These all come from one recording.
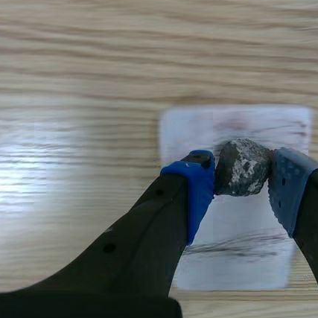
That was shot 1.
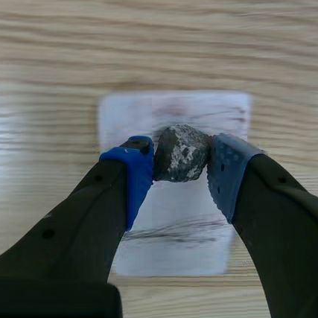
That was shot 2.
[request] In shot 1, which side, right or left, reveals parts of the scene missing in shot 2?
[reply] left
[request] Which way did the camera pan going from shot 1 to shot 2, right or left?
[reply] right
